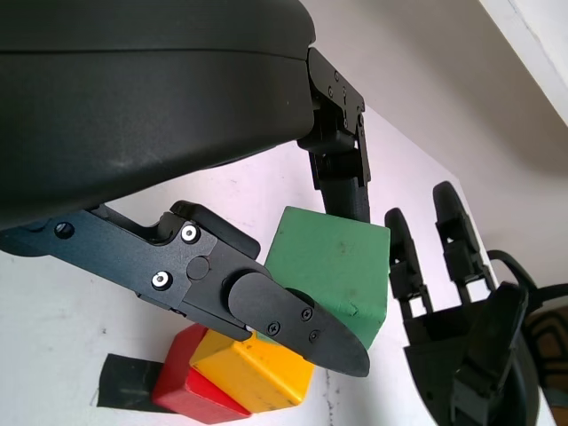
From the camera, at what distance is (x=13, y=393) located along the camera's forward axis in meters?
0.163

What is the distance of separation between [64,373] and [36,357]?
0.052 feet

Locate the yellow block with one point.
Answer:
[257,377]

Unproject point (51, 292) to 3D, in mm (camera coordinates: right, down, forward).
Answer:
(-126, 45, 188)

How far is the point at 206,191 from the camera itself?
27.7cm

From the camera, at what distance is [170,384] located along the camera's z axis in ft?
0.611

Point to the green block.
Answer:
(343, 271)

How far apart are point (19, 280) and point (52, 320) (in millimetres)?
27

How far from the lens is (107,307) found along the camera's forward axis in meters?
0.203

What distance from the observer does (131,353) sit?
0.203 metres

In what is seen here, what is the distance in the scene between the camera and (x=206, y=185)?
279 mm

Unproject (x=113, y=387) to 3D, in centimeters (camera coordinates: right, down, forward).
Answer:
(-9.3, 9.7, 18.9)

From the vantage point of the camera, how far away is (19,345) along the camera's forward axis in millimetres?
171

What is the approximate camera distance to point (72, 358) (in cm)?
18.3

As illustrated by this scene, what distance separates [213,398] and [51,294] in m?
0.104

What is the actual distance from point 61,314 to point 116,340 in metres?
0.033
